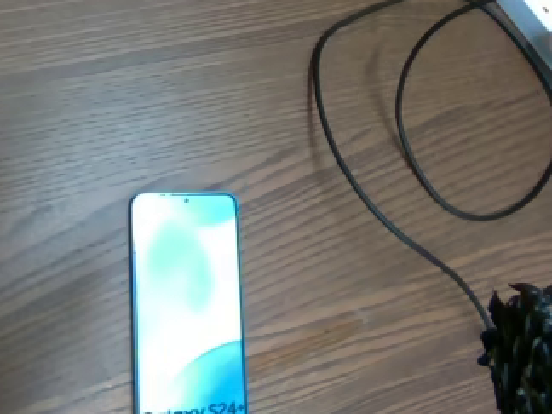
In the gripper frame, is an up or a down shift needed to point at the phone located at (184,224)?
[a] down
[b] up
a
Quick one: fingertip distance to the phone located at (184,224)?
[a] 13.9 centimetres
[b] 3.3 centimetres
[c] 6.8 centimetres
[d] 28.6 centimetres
d
